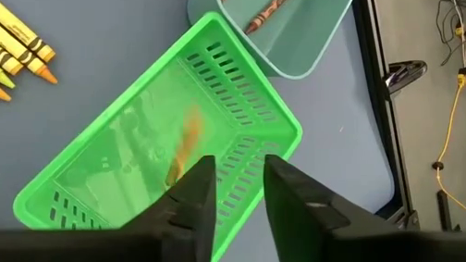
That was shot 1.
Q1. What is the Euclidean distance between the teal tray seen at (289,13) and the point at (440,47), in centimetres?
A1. around 257.0 cm

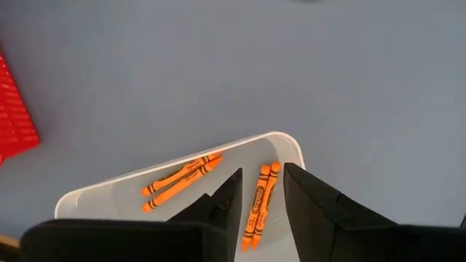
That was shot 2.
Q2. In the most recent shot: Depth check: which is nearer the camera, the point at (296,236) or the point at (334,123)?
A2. the point at (296,236)

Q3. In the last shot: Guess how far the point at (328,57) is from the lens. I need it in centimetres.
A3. around 22.9 cm

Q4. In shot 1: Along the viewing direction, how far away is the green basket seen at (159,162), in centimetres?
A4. around 22.2 cm

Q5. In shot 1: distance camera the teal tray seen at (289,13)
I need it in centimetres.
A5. around 28.8 cm

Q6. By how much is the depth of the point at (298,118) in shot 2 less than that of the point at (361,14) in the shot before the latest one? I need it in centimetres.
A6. 11.0 cm

